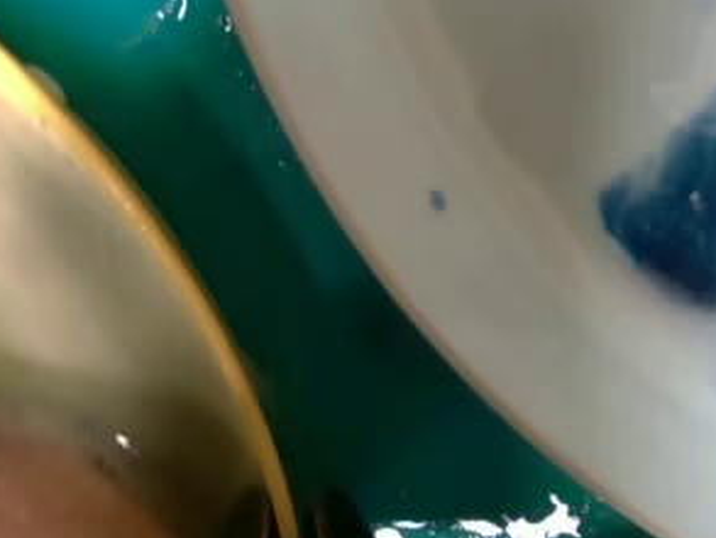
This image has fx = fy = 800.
Let me know the depth of pixel column 189, row 402. Answer in inches. Just the number.
4.0

Find out if pixel column 575, row 517 is farther than 5.5 in from the camera
(Y/N)
N

How far does pixel column 441, row 211 lie from the point of view of this shot, in inches? Just the number.
3.2

